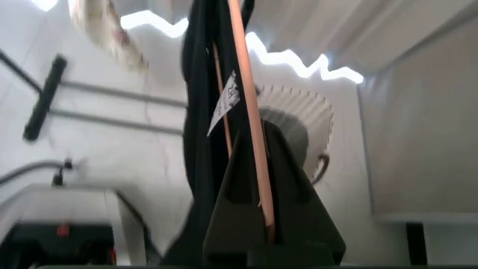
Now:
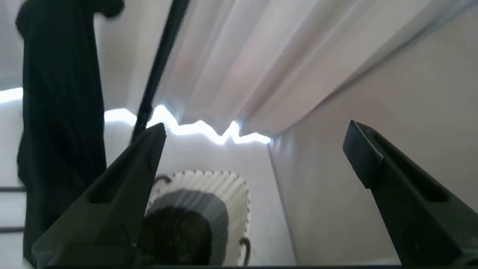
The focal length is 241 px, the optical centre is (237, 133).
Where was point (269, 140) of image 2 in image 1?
[360, 79]
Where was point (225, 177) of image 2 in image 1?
[310, 99]
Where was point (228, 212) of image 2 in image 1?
[308, 136]
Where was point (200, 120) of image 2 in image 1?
[288, 49]
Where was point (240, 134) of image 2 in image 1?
[329, 69]
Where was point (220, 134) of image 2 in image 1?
[307, 66]
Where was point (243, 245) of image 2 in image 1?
[322, 160]
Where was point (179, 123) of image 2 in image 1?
[268, 51]
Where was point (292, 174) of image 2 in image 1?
[382, 116]
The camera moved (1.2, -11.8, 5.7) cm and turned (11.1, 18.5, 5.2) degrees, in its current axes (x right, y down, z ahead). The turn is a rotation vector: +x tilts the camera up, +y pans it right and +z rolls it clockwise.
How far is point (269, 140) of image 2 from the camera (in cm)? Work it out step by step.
Match in image 1: (360, 79)
Lens distortion: small
With the camera's turn undone = (360, 79) rotated by (-11.1, -18.5, -5.2) degrees = (269, 123)
Disparity in y = 123 − 140 = -17 px
Pixels from centre = 123 − 133 = -10 px
Depth = (focal length × move down − pixels from centre × move ahead) / disparity = (241 × (-11.8) − (-10) × 5.7) / (-17) = (-2843.8 − (-57)) / (-17) = -2786.8 / (-17) = 163.9 cm
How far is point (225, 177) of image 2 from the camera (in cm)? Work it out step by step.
Match in image 1: (310, 99)
Lens distortion: small
With the camera's turn undone = (310, 99) rotated by (-11.1, -18.5, -5.2) degrees = (229, 144)
Disparity in y = 144 − 177 = -33 px
Pixels from centre = 144 − 133 = 11 px
Depth = (focal length × move down − pixels from centre × move ahead) / disparity = (241 × (-11.8) − 11 × 5.7) / (-33) = (-2843.8 − 62.7) / (-33) = -2906.5 / (-33) = 88.1 cm
